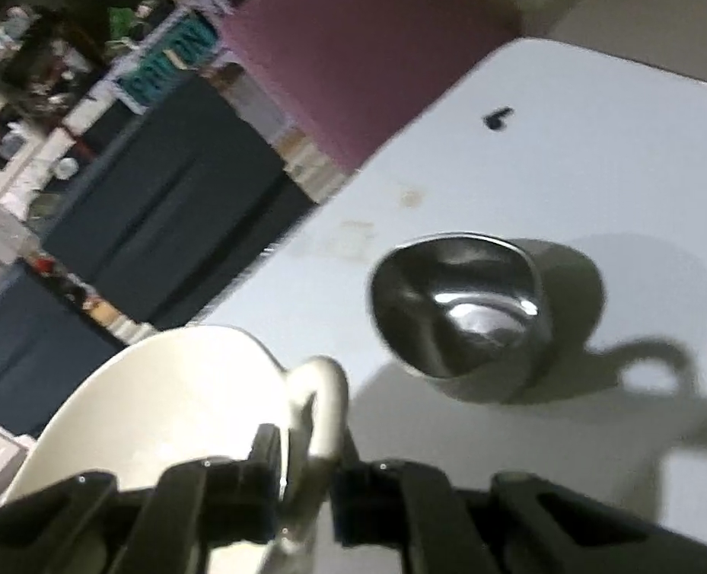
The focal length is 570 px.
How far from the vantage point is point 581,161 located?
1.164 feet

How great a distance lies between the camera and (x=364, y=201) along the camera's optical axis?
477mm

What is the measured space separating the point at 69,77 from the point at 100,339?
123.5 cm

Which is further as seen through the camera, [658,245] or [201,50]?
[201,50]

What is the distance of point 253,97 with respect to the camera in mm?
1848

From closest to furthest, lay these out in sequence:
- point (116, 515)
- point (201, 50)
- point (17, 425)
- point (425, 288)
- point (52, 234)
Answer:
point (116, 515) → point (425, 288) → point (52, 234) → point (17, 425) → point (201, 50)

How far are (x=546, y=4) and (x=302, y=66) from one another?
1.077 m

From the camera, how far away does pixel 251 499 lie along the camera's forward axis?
0.090 metres

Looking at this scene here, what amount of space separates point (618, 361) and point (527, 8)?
6.891 ft

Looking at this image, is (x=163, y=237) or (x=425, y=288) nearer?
(x=425, y=288)

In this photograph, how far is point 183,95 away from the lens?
80.3 centimetres

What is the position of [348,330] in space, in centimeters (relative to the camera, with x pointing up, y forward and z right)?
(-3.0, 39.2, -0.4)

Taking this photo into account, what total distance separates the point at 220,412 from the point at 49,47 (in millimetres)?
1921

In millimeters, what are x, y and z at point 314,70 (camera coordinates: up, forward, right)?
(637, 1576, -106)

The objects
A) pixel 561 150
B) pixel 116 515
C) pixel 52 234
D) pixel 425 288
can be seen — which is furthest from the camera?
pixel 52 234

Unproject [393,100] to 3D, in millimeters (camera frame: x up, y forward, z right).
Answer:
(586, 1716, 133)

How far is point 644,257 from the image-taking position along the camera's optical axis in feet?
0.934

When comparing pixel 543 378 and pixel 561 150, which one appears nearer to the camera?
pixel 543 378

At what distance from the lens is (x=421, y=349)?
1.003ft

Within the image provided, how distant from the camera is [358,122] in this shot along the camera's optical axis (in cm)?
169.9

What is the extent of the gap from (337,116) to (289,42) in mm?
270

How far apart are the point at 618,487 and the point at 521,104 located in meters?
0.314

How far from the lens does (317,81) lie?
1.592 metres
